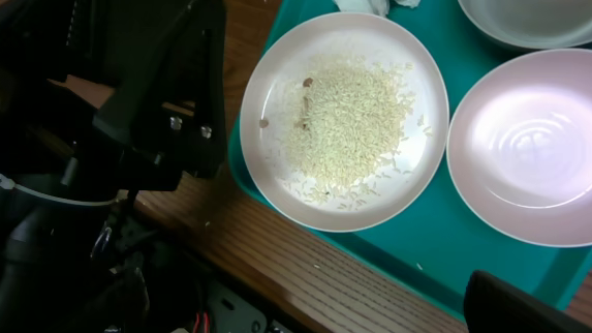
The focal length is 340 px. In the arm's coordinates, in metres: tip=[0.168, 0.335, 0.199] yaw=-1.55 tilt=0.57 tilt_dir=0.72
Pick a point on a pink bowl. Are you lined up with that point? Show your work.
Pink bowl: at (538, 144)
Spot straight below the gripper: (394, 208)
Error right in the picture ~ 0.100 m
Error up in the picture ~ 0.050 m
Picture right, in the arm's axes = (cos(yaw), sin(yaw)) = (cos(-1.55), sin(-1.55)) = (0.021, -1.000)
Picture up, in the arm's axes = (-sin(yaw), cos(yaw)) = (1.000, 0.021)
Move = error right * picture right + error up * picture up = 0.100 * (0.021, -1.000) + 0.050 * (1.000, 0.021) = (0.052, -0.099) m
Goal = tip + move = (0.168, 0.335) + (0.052, -0.099) = (0.220, 0.236) m
Distance to move = sqrt(0.052**2 + (-0.099)**2) = 0.112 m
Lined up (within 0.02 m)? 0.112 >= 0.02, so no
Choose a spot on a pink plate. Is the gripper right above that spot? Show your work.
Pink plate: at (271, 160)
Spot straight below the gripper: (394, 208)
Error right in the picture ~ -0.120 m
Error up in the picture ~ 0.038 m
Picture right, in the arm's axes = (cos(yaw), sin(yaw)) = (cos(-1.55), sin(-1.55)) = (0.021, -1.000)
Picture up, in the arm's axes = (-sin(yaw), cos(yaw)) = (1.000, 0.021)
Move = error right * picture right + error up * picture up = -0.120 * (0.021, -1.000) + 0.038 * (1.000, 0.021) = (0.035, 0.121) m
Goal = tip + move = (0.168, 0.335) + (0.035, 0.121) = (0.203, 0.456) m
Distance to move = sqrt(0.035**2 + 0.121**2) = 0.126 m
Lined up (within 0.02 m)? 0.126 >= 0.02, so no
